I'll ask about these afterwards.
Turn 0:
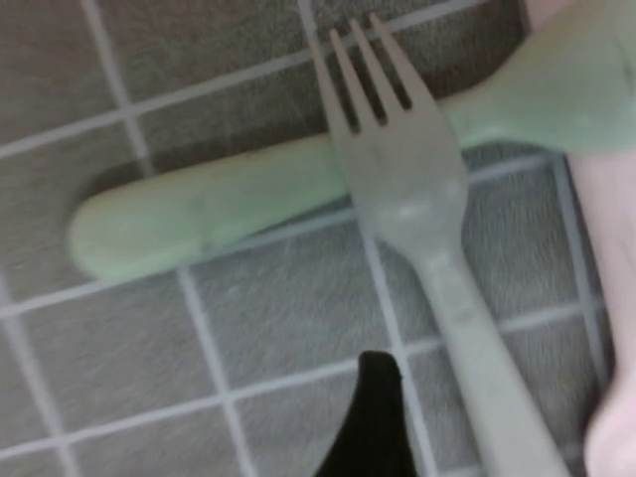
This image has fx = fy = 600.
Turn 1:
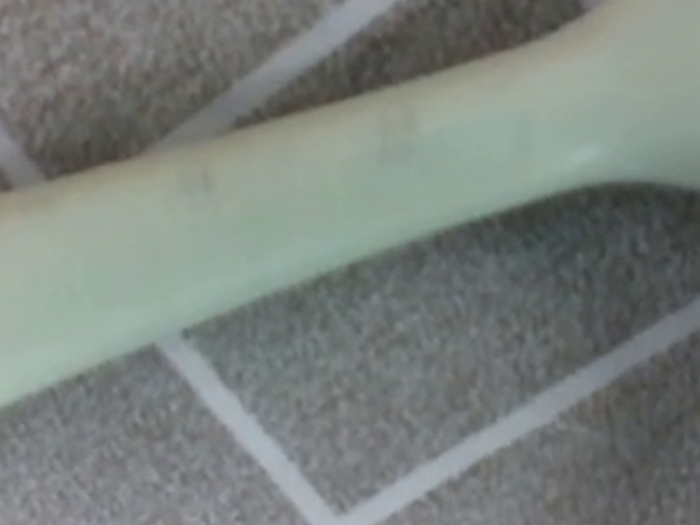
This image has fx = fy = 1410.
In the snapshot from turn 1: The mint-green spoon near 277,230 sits 10.4 centimeters from the camera.
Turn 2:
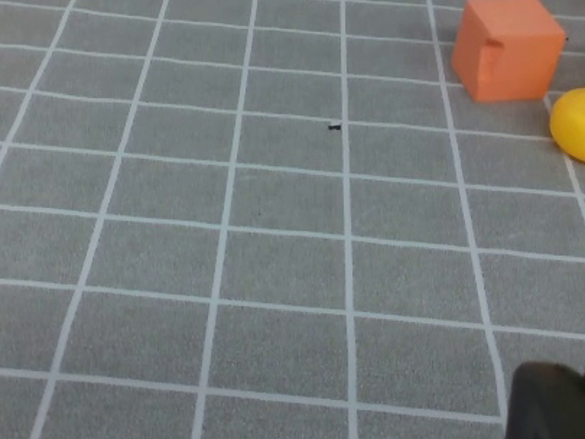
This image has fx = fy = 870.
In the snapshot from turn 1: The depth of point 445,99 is 10.2 centimeters.
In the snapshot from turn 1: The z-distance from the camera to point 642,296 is 11.5 centimeters.
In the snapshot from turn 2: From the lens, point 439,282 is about 33.5 centimeters away.
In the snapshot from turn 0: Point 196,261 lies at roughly 14.3 centimeters from the camera.
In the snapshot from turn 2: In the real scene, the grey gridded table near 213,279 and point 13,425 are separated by 9.0 centimeters, point to point.
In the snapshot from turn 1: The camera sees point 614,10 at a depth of 10.1 centimeters.
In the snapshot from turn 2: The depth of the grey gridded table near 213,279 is 32.5 centimeters.
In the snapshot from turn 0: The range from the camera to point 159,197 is 13.8 centimeters.
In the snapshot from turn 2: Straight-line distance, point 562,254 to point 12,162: 22.9 centimeters.
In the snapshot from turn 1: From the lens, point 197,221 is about 10.4 centimeters away.
